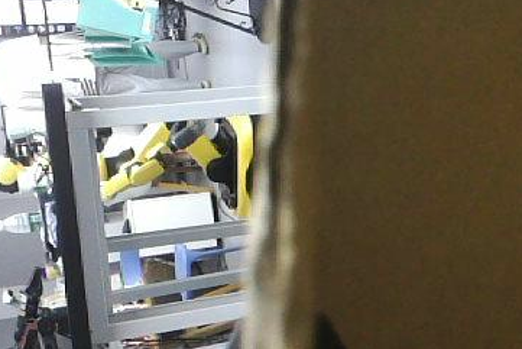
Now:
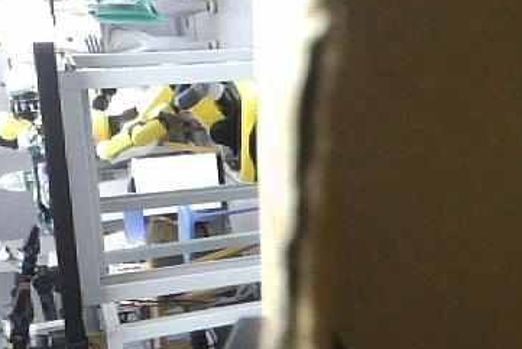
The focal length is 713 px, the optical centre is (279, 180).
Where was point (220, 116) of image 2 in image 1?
[216, 154]
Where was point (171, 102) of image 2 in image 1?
[168, 141]
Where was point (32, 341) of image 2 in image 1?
out of view
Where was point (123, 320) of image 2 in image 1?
out of view
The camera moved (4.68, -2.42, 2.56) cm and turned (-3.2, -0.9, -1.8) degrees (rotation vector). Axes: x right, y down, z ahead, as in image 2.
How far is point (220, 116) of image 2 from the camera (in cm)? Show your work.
Match in image 1: (216, 154)
Lens distortion: small
Without the rotation = (216, 154) rotated by (3.2, 0.9, 1.8) degrees = (229, 112)
Shift in x = 229 - 220 = 9 px, too small to triangulate
Depth by eye ≈ 476.6 cm
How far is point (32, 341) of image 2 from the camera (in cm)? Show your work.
Match in image 1: out of view, so can't triangulate
Depth by eye ≈ 230.9 cm
